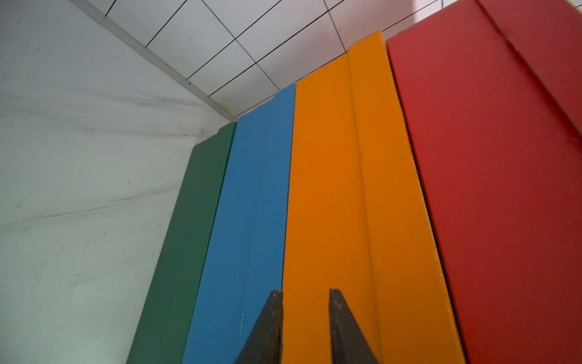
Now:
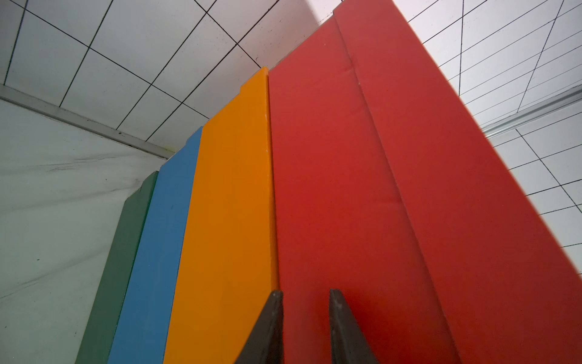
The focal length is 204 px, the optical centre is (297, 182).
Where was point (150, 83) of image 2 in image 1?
[235, 37]
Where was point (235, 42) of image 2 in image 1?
[327, 8]
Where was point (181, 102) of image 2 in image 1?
[255, 62]
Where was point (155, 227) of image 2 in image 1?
[243, 169]
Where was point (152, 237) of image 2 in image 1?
[240, 176]
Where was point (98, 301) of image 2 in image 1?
[174, 230]
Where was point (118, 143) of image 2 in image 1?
[189, 93]
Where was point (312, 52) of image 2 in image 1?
[446, 20]
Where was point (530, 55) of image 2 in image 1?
out of view
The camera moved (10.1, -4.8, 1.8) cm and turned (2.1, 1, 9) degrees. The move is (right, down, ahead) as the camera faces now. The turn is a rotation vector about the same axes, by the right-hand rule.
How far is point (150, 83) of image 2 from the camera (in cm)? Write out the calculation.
In image 1: (235, 37)
Lens distortion: small, but non-square pixels can throw off triangulation
Depth by eye: about 35.3 cm
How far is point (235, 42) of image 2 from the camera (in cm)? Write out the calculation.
In image 1: (327, 8)
Lens distortion: small, but non-square pixels can throw off triangulation
Depth by eye: about 32.4 cm
